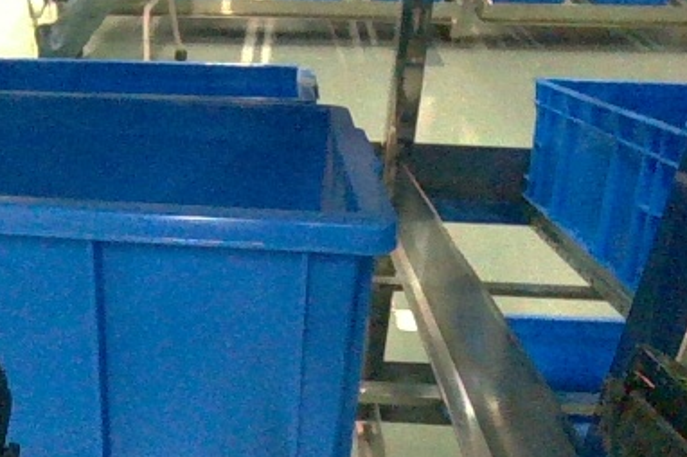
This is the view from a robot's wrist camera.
Q1. Which side would I find the ribbed crate located at (20, 295) on relative to my fingers, left or right?
A1. Left

Q2. Robot, how far forward along the gripper's axis is the ribbed crate located at (20, 295) from your fingertips (inches)? Roughly is fine. Say it as you would aloud.
A2. Eight inches

